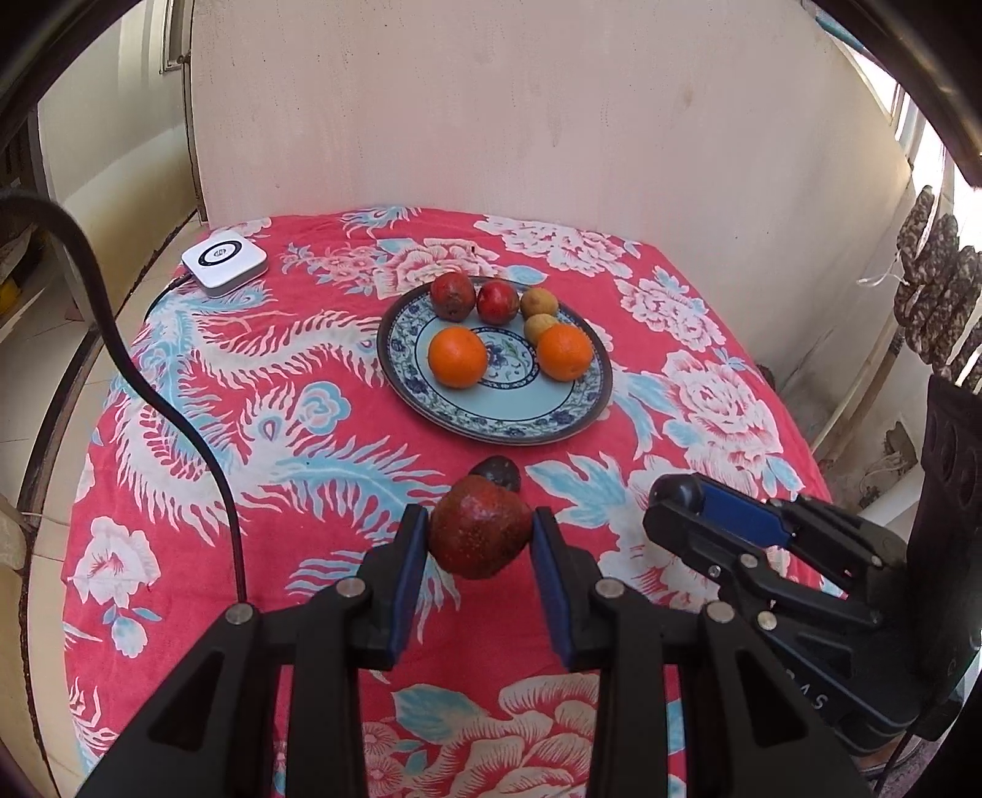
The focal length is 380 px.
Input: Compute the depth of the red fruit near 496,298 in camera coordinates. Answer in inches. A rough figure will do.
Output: I'd say 9 in.
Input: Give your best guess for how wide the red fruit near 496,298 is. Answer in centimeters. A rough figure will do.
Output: 3 cm or so.
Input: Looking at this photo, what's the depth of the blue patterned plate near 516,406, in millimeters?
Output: 215 mm, roughly.
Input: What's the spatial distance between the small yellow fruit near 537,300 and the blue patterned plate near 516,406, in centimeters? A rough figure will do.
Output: I'd say 8 cm.
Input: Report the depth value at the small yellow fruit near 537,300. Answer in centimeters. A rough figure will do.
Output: That's 24 cm.
